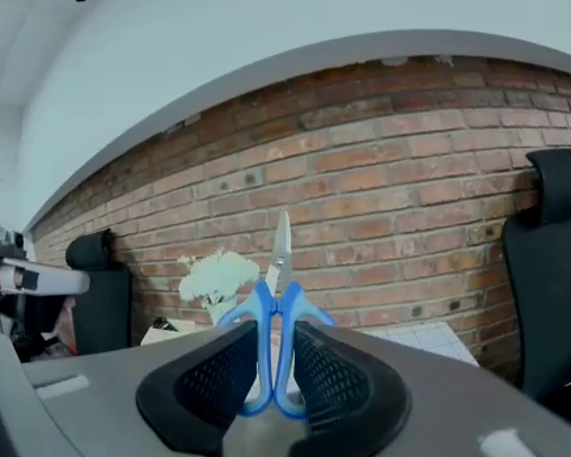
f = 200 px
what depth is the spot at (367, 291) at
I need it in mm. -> 464 mm.
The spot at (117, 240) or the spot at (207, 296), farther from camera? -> The spot at (117, 240).
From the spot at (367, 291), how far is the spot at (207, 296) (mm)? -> 373 mm.
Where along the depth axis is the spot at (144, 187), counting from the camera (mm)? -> 620 mm.
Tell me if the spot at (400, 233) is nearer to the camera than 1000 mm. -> Yes.
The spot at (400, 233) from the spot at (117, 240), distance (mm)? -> 1037 mm.
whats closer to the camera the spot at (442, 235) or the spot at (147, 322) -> The spot at (442, 235).
